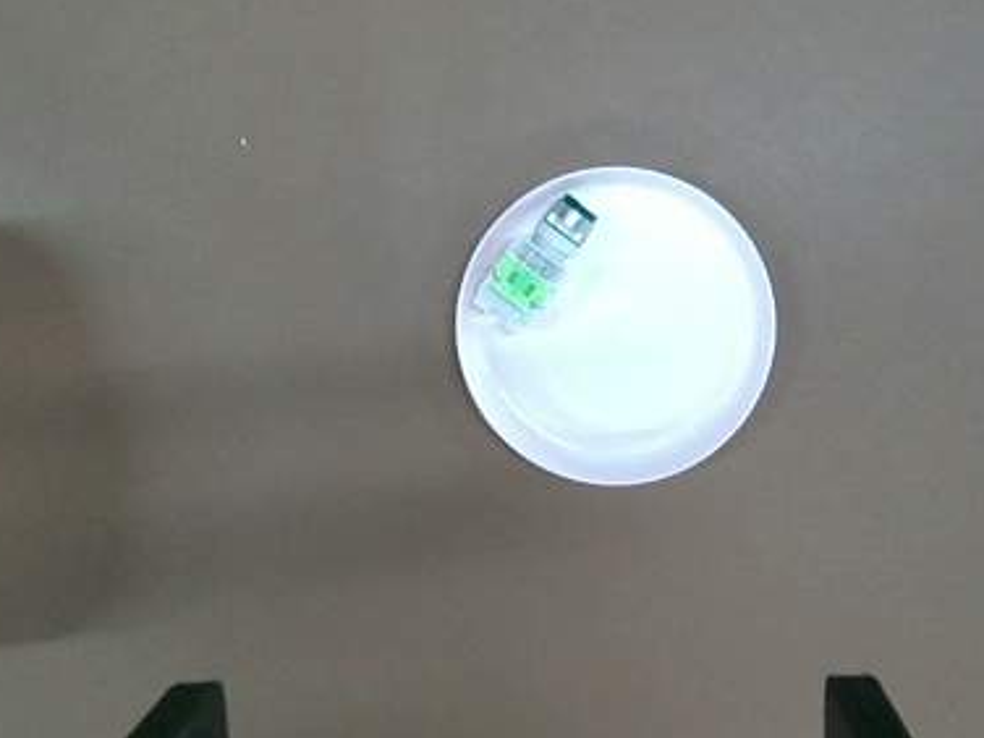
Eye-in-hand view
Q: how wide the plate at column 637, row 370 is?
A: roughly 18.6 cm
